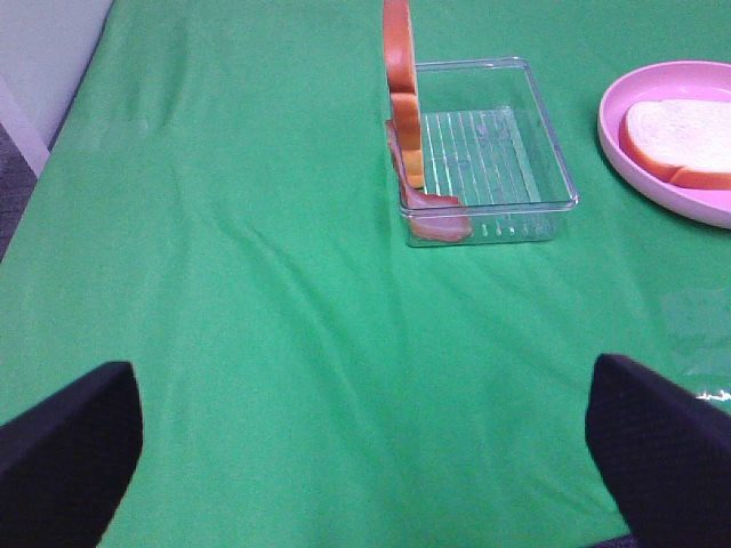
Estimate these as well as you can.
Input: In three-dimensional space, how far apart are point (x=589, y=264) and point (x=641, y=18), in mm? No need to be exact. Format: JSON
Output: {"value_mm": 379}
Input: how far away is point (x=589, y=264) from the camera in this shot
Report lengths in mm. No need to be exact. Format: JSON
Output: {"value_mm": 440}
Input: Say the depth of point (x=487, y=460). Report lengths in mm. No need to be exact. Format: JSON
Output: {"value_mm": 349}
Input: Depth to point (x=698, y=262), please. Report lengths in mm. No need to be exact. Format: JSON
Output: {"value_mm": 438}
